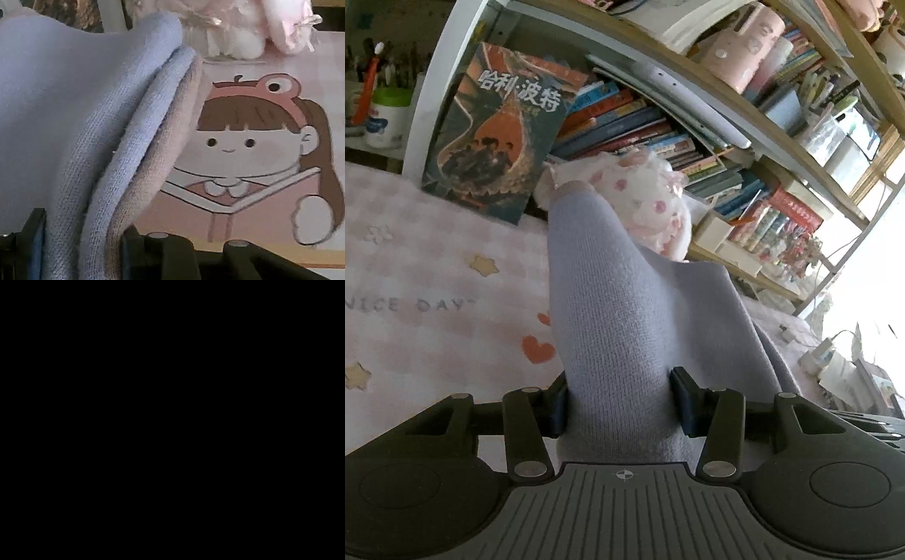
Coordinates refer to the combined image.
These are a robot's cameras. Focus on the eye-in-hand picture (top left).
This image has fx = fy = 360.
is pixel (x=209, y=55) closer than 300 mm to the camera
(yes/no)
No
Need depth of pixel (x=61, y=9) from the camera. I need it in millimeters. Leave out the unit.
507
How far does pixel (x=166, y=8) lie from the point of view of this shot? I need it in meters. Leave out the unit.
0.451
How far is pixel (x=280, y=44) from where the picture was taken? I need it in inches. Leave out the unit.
15.8
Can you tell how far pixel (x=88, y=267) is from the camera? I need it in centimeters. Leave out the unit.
10.7
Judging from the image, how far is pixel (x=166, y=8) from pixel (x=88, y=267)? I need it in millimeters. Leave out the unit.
402
